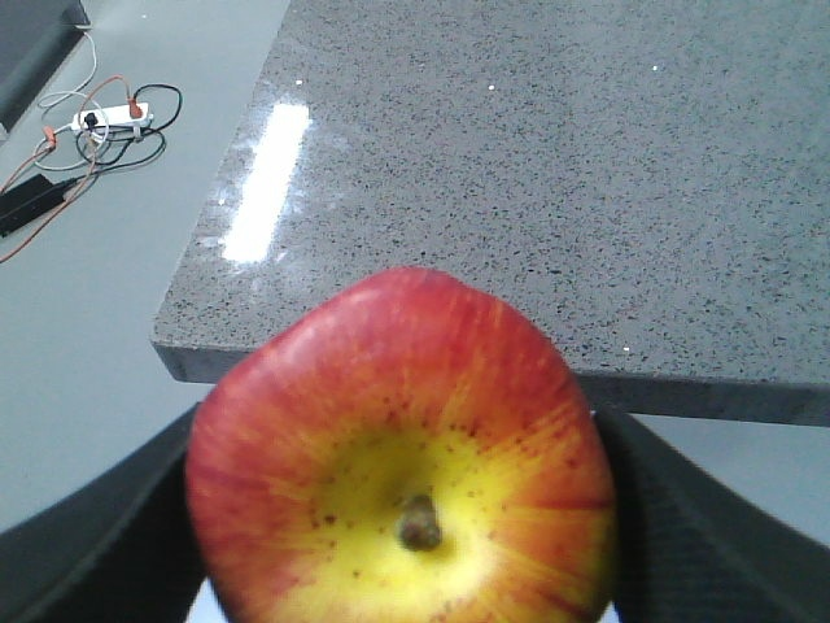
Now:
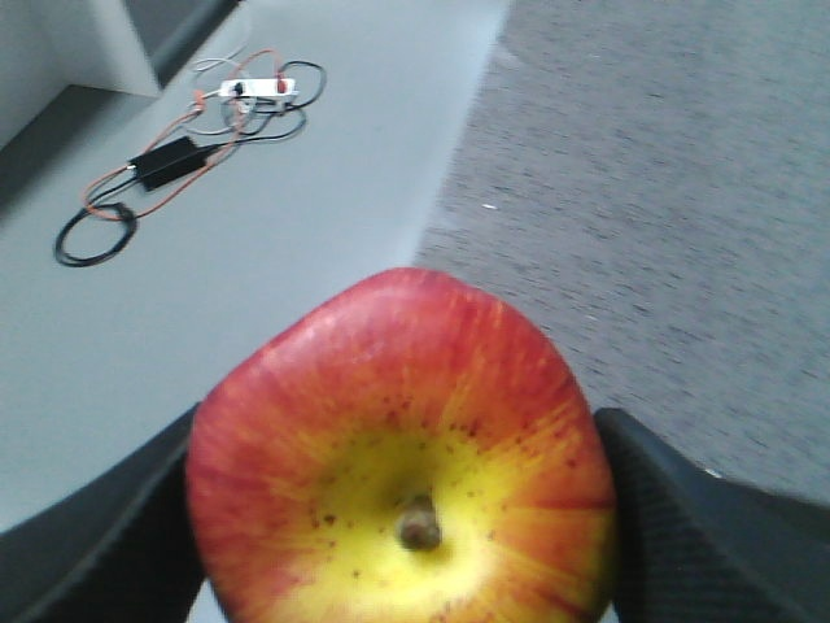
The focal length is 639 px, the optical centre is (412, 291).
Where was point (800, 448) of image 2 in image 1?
hidden
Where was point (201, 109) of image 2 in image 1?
[53, 145]
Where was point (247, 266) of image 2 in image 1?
[119, 298]
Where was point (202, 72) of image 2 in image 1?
[51, 107]
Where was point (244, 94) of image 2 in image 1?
[97, 124]
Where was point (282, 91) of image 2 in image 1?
[137, 116]
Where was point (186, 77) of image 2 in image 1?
[33, 115]
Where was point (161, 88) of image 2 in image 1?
[8, 130]
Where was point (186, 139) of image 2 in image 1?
[40, 177]
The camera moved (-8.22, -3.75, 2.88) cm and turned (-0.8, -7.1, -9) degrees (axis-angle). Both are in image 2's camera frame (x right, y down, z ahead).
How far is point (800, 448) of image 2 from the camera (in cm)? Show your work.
Match in image 1: hidden, so can't triangulate
Depth by eye ≈ 29.7 cm
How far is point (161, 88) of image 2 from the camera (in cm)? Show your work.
Match in image 1: (8, 130)
Lens distortion: small
Without the rotation = (8, 130) rotated by (0.8, 7.1, 9) degrees = (138, 79)
Disparity in x = 138 - 161 = -23 px
Pixels from centre = 138 - 412 = -274 px
Depth = (focal length × move right - pixels from centre × move ahead) / disparity = (639 × (-8.22) - (-274) × 2.88) / (-23) = (-5252.58 - (-789.12)) / (-23) = -4463.46 / (-23) = 194.1 cm
